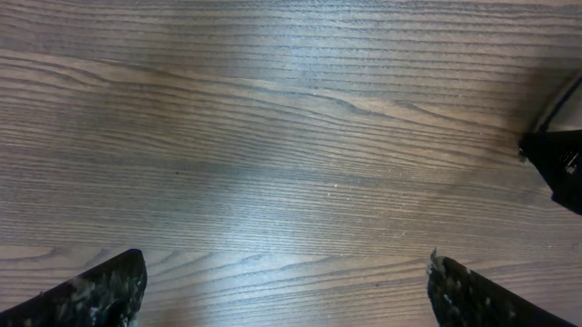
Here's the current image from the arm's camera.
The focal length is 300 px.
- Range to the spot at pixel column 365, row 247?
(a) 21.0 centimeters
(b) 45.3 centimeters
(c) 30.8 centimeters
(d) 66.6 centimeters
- (c)
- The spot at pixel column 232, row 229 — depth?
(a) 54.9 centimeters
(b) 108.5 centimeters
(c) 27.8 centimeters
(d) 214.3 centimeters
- (c)
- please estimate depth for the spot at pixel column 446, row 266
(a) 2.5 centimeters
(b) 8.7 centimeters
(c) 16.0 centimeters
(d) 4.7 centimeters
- (b)
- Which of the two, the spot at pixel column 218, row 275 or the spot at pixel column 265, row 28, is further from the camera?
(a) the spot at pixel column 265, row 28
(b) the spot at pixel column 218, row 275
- (b)
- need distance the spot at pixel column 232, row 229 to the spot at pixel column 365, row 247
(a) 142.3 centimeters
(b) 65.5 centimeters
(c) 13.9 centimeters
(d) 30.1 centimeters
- (c)
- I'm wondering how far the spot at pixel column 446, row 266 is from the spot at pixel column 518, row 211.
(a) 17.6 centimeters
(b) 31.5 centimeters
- (b)
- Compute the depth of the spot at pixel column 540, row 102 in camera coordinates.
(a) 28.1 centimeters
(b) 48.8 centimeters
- (a)
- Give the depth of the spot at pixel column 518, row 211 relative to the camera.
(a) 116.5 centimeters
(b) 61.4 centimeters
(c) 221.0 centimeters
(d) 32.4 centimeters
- (d)
